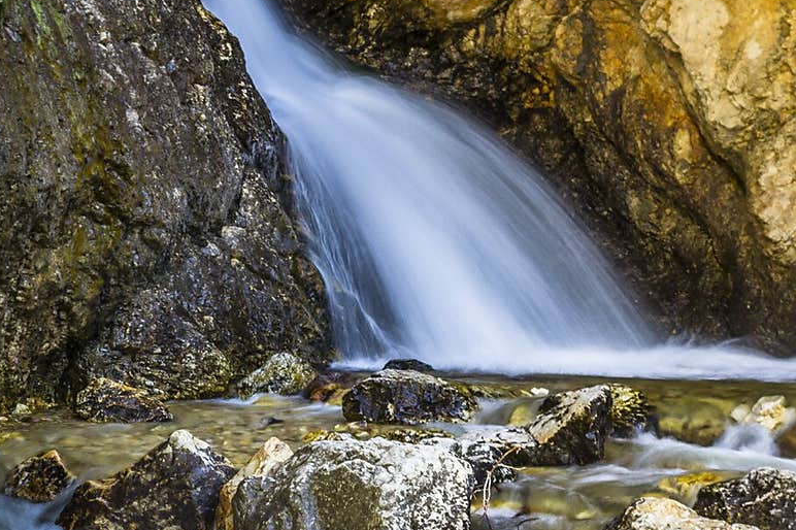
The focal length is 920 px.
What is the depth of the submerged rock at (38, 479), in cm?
429.3
